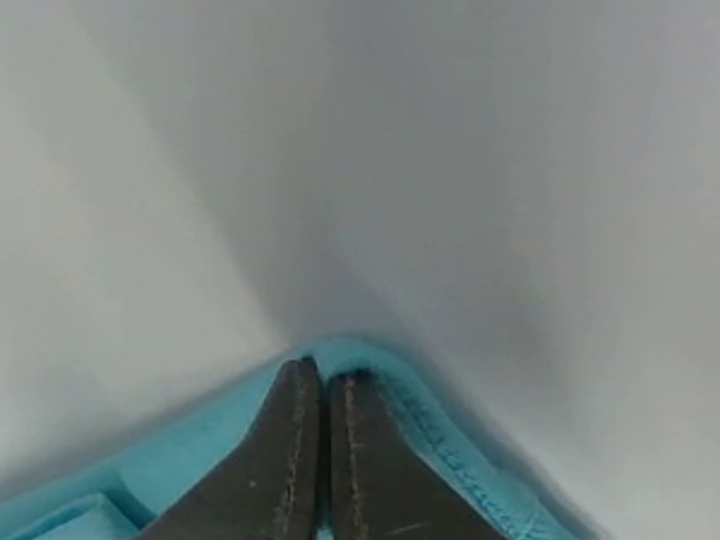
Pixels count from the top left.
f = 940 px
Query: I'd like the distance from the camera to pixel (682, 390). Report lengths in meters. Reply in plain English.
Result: Maybe 0.154 meters.
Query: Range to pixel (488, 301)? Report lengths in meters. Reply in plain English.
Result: Roughly 0.155 meters.
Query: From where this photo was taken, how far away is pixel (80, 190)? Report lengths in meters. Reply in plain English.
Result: Pixel (80, 190) sits about 0.162 meters away.
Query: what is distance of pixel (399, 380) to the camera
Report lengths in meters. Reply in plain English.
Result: Pixel (399, 380) sits about 0.163 meters away.
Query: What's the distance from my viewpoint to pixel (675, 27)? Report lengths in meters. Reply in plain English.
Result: Its depth is about 0.134 meters.
